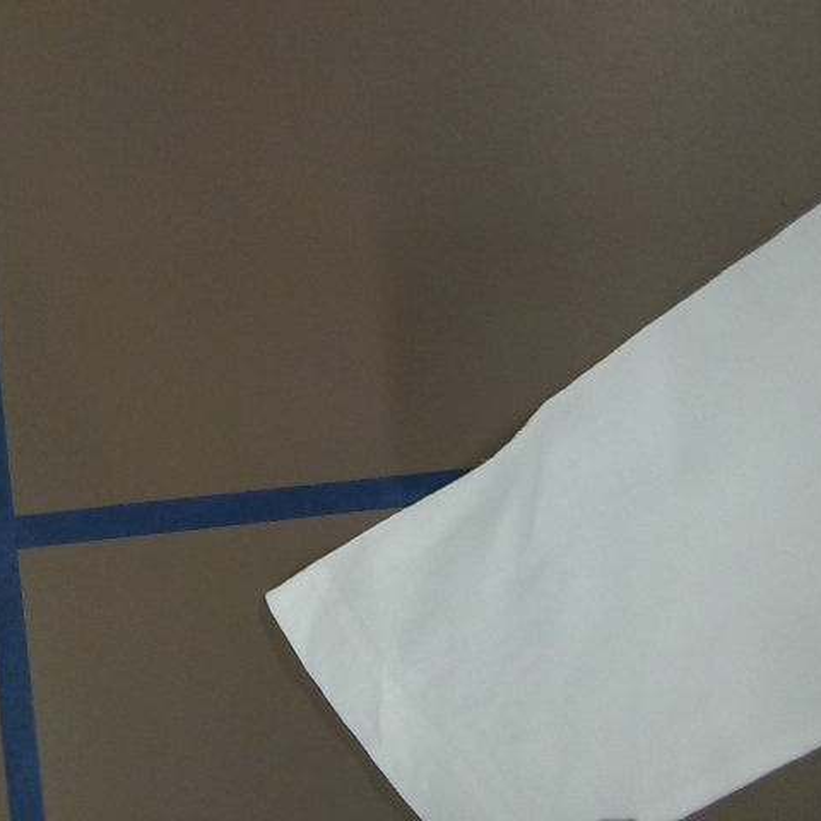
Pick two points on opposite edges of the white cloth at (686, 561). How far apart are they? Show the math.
Actual size ≈ 14.4 cm
Opposite edges: (565, 390), (816, 746)
Size in pixels = √((816 - 565)² + (746 - 390)²) = 436 px
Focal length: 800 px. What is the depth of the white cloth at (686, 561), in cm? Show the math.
Distance = focal length · actual size / size in pixels = 800 · 14.4 / 436 = 26.4 cm
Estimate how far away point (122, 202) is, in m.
0.239
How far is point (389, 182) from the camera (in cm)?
24.6
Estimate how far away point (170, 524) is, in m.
0.241
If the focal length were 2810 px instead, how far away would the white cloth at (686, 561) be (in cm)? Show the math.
Distance = focal length · actual size / size in pixels = 2810 · 14.4 / 436 = 92.8 cm
